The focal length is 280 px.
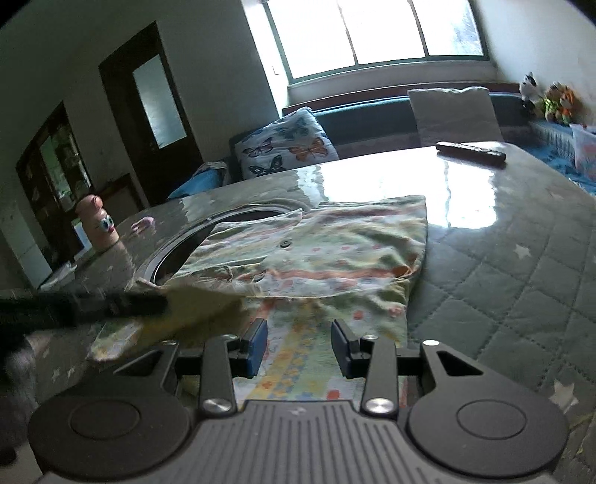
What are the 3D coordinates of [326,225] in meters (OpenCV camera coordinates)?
(0.036, -0.041, 0.354)

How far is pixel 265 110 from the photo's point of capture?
191.3 centimetres

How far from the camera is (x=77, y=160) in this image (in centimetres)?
261.4

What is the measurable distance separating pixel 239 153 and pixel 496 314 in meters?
1.88

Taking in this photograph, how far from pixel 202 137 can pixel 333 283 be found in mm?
2299

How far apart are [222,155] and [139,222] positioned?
1.71 meters

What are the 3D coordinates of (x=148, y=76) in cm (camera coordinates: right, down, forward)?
(-155.0, -187.1, 209.1)

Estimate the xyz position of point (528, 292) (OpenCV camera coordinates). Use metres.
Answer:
(0.194, 0.030, 0.171)

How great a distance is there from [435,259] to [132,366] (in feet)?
0.84

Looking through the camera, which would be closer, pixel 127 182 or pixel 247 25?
pixel 247 25

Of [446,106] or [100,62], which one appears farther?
[100,62]

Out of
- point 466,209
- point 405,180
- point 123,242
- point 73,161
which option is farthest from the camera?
point 73,161

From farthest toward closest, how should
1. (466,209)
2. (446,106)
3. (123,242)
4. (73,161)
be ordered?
(73,161)
(446,106)
(123,242)
(466,209)

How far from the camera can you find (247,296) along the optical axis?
0.815 ft

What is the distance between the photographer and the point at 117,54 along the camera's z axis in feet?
5.81

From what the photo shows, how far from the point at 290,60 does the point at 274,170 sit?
154.2 centimetres

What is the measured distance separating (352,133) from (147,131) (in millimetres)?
2156

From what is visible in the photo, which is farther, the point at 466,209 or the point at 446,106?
the point at 446,106

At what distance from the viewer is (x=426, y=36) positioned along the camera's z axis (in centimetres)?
178.5

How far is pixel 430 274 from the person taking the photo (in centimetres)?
23.1

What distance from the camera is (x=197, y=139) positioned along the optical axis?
213.1cm

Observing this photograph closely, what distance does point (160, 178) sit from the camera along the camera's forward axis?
2.69 meters

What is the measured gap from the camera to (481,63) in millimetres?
1687
